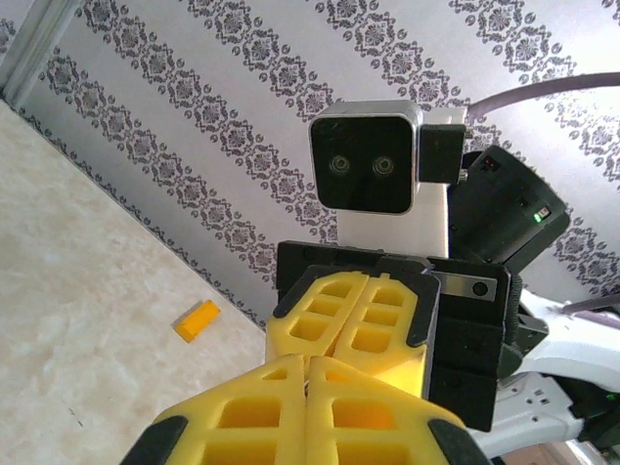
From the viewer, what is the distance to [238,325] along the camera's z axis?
25.17 inches

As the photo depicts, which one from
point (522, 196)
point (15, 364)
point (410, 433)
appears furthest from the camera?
point (15, 364)

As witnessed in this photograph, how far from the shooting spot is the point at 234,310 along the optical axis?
662mm

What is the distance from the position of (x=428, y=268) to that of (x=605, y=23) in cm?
60.7

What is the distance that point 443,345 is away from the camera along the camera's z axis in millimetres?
163

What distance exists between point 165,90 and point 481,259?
60.9 cm

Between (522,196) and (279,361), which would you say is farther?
(522,196)

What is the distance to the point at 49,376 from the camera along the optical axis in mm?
368

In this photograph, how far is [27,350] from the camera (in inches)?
14.59

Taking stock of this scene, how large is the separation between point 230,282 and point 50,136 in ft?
1.412

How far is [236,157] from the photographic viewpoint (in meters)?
0.671

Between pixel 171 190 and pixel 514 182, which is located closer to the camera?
pixel 514 182

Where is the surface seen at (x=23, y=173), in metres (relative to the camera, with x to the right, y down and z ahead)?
(-0.406, -0.084, 0.533)

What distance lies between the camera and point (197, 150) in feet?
2.219

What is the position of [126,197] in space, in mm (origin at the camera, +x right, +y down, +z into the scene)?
(-346, -65, 717)

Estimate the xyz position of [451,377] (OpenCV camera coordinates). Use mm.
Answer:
(59, 60, 160)

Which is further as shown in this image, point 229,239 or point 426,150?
point 229,239

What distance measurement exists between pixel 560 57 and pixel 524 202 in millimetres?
484

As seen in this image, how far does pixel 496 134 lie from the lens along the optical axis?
1.960ft

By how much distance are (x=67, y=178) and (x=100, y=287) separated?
21.8cm

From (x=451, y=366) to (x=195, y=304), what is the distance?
1.649 feet

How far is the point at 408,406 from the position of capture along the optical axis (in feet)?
0.221

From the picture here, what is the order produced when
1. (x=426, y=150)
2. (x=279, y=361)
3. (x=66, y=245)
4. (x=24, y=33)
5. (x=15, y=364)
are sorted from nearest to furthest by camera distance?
(x=279, y=361) < (x=426, y=150) < (x=15, y=364) < (x=66, y=245) < (x=24, y=33)
